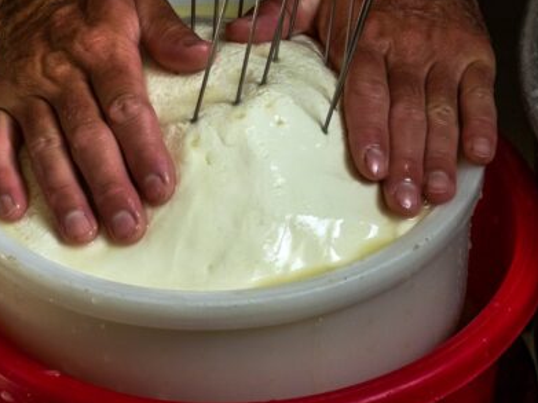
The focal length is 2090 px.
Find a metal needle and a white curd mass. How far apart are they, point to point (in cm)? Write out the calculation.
Metal needle: at (357, 35), depth ≈ 119.8 cm
White curd mass: at (238, 186), depth ≈ 111.4 cm
Difference in the image plane ≈ 10.2 cm
Depth difference = 119.8 - 111.4 = 8.4 cm
Distance = √(difference in the image plane² + depth difference²) = √(10.2² + 8.4²) = 13.2 cm
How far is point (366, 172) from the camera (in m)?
1.149
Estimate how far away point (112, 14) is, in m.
1.189
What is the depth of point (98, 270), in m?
1.107
